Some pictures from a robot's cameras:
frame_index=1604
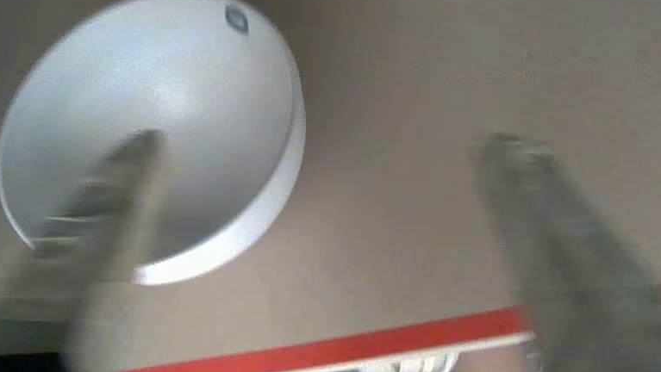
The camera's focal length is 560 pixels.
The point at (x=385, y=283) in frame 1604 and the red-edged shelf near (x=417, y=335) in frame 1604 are 2.3 centimeters apart.
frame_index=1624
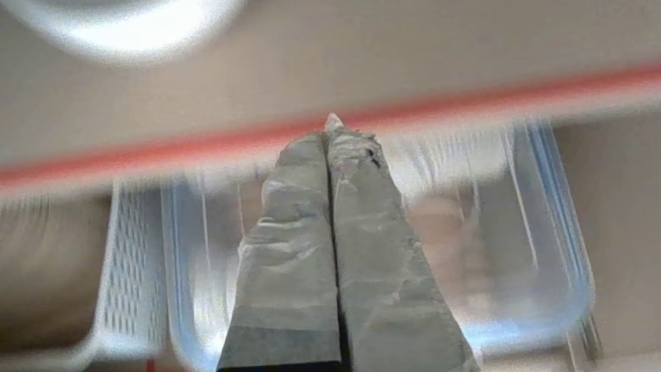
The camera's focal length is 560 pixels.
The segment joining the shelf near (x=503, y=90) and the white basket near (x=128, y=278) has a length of 39.3 centimeters.
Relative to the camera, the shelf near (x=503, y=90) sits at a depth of 24.1 centimeters.
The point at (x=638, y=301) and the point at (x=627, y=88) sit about 21.6 centimeters from each other.
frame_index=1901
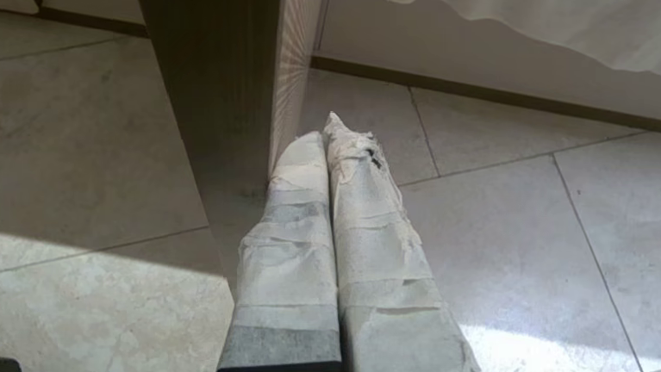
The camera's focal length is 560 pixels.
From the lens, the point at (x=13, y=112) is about 81.1 centimeters away.
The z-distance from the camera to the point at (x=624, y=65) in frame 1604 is 24.2 centimeters.
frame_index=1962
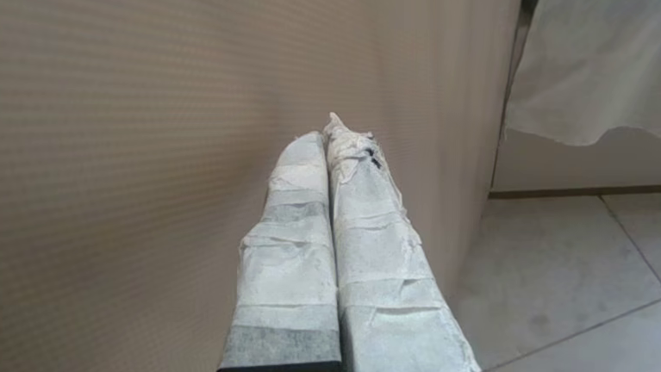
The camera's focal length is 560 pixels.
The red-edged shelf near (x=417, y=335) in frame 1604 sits 21.1 centimeters from the camera.
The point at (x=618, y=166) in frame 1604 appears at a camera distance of 22.6 centimeters.
